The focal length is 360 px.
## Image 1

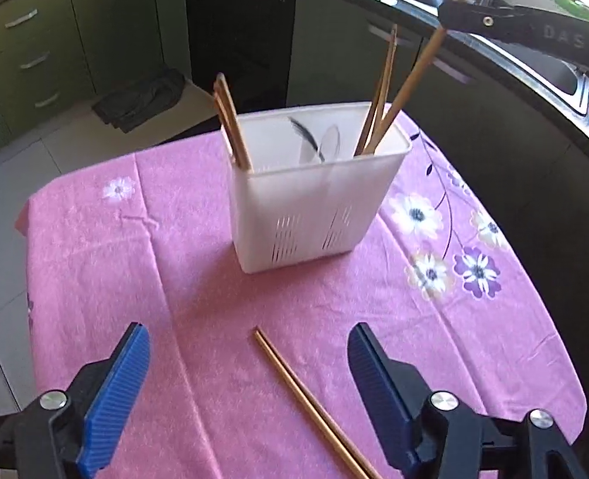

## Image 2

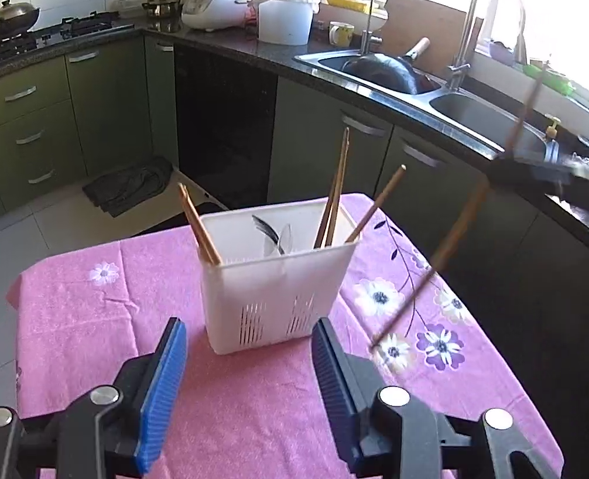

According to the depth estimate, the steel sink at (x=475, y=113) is 103.8 cm from the camera.
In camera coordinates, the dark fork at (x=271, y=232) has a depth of 35.1 cm.
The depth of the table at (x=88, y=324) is 38.0 cm.
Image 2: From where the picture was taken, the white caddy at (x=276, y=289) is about 32.5 cm away.
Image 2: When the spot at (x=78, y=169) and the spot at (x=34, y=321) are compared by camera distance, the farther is the spot at (x=78, y=169).
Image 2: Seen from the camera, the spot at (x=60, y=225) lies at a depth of 146.0 cm.
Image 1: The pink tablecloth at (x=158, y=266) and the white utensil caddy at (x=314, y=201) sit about 18.5 cm from each other.
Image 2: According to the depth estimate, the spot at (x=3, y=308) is 107.4 cm from the camera.
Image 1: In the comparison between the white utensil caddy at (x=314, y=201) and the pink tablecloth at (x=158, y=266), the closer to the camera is the white utensil caddy.
